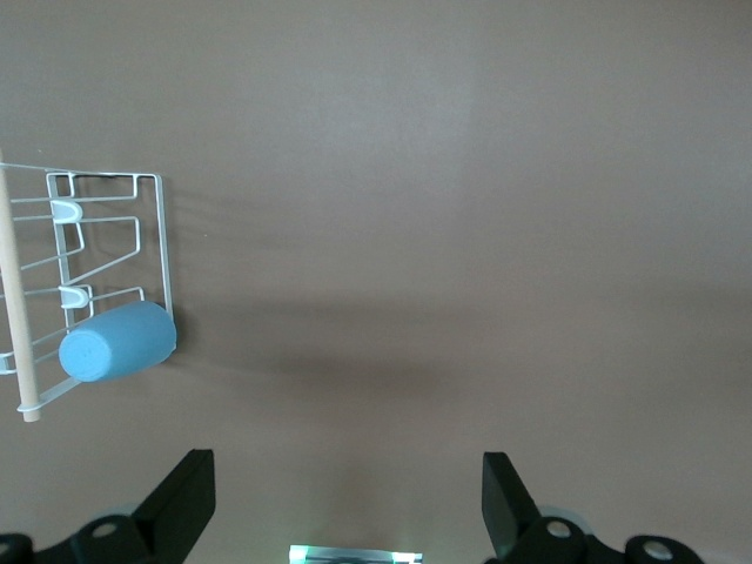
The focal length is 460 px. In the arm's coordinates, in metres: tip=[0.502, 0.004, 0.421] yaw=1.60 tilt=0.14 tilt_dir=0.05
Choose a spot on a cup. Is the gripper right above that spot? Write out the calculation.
Cup: pixel (119, 341)
Where the gripper would land: (370, 257)
Gap right in the image ~ -0.253 m
Gap up in the image ~ -0.057 m
Image right, in the arm's axes = (cos(yaw), sin(yaw)) = (cos(1.60), sin(1.60)) = (-0.029, 1.000)
Image up, in the arm's axes = (-sin(yaw), cos(yaw)) = (-1.000, -0.029)
Move = gap right * image right + gap up * image up = -0.253 * (-0.029, 1.000) + (-0.057) * (-1.000, -0.029) = (0.064, -0.251) m
New position = tip + move = (0.502, 0.004) + (0.064, -0.251) = (0.566, -0.247) m
Distance to move = sqrt(0.064**2 + (-0.251)**2) = 0.259 m
Lined up (within 0.02 m)? 0.259 >= 0.02, so no
